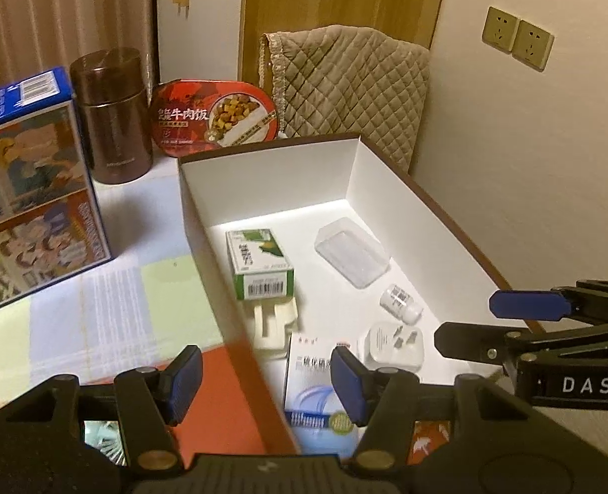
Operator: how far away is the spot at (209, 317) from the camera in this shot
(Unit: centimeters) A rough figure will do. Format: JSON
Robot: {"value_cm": 39}
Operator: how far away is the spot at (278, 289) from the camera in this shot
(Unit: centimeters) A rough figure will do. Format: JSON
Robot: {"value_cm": 35}
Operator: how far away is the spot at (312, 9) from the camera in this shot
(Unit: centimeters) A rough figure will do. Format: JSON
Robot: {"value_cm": 60}
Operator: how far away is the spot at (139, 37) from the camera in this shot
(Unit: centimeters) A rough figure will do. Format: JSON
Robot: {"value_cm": 113}
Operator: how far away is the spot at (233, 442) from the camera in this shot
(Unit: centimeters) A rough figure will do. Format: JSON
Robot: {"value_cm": 30}
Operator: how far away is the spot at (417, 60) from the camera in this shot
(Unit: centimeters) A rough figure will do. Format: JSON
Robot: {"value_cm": 73}
